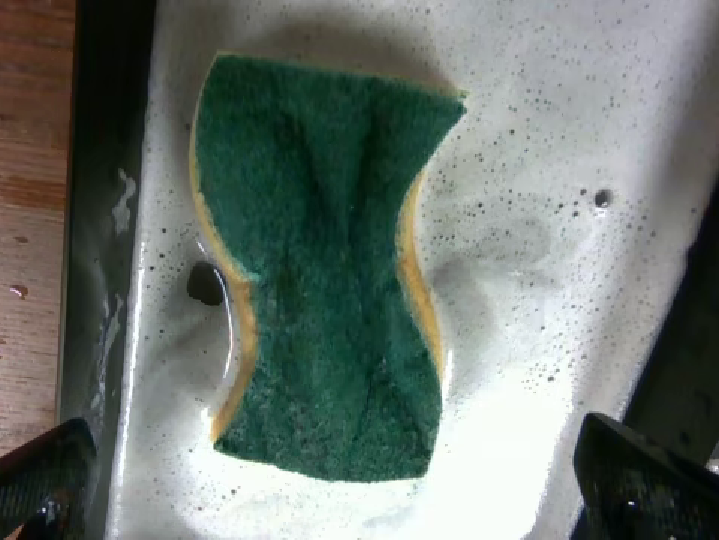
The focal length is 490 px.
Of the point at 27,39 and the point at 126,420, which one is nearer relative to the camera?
the point at 27,39

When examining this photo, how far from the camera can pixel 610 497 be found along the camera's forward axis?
0.086 metres

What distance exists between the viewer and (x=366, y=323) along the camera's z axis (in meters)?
0.137

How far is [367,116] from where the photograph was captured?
11.9 centimetres

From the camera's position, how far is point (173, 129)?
0.141 m

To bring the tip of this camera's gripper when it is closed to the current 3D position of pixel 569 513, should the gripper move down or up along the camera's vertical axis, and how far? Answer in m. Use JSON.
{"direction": "down", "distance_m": 0.064}

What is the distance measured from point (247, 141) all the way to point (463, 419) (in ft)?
0.412

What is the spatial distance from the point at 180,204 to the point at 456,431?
125mm

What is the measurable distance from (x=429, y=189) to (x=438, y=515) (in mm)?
127

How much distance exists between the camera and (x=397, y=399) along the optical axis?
143 millimetres

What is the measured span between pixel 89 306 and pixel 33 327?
0.020m

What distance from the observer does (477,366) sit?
17.5 cm

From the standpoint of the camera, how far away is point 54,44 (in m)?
0.132

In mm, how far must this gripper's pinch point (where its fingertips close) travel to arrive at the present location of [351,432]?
51

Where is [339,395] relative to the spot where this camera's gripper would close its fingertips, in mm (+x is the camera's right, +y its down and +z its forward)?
(-1, 2, 45)

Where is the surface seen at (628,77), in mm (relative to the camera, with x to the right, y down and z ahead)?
(83, -60, 153)

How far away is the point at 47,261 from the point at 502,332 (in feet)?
0.498

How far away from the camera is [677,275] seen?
0.569 feet

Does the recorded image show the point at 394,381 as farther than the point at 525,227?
No

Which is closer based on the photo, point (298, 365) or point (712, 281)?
point (298, 365)

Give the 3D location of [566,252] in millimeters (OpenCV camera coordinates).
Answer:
(70, -6, 167)

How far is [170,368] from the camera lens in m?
0.162

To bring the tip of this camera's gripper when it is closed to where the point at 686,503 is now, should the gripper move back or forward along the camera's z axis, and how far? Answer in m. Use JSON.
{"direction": "back", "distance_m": 0.027}

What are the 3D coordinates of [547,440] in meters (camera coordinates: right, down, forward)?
(0.071, 0.065, 0.187)

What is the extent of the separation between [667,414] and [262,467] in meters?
0.148
